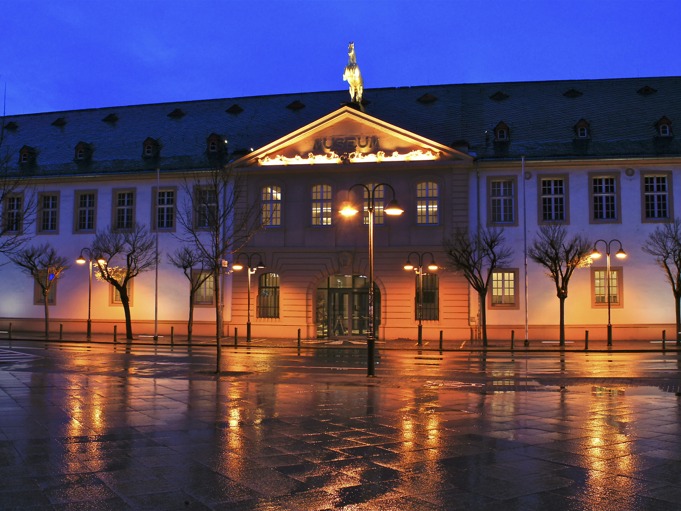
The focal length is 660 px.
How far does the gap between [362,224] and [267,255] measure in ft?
18.4

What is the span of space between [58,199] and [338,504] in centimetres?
3904

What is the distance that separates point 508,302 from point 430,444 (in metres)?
27.4

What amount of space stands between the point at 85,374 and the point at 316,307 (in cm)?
2017

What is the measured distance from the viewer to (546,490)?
21.7 feet

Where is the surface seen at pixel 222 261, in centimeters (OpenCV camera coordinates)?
(-519, 26, 2893)

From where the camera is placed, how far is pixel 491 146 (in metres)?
36.6

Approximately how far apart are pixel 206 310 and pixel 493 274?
1631 cm

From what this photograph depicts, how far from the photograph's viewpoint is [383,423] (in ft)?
34.1

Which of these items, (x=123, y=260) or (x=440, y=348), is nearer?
(x=440, y=348)

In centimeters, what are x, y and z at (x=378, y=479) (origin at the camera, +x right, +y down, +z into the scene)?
(40, 239, 702)

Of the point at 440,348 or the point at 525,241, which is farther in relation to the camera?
the point at 525,241

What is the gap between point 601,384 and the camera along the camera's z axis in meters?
15.9

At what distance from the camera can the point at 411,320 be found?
115ft

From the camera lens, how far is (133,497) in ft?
20.3

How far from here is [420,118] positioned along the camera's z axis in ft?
133

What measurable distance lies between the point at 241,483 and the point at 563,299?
1098 inches

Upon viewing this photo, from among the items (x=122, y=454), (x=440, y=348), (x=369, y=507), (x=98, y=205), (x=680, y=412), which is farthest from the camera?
(x=98, y=205)

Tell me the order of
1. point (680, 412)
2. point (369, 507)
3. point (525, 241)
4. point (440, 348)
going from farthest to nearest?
point (525, 241) > point (440, 348) > point (680, 412) > point (369, 507)

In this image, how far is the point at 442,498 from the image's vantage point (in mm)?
6359

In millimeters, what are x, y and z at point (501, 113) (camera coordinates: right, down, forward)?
(9601, -8502, 39496)

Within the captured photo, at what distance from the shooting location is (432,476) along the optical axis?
23.5ft

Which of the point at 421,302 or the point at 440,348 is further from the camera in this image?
the point at 421,302
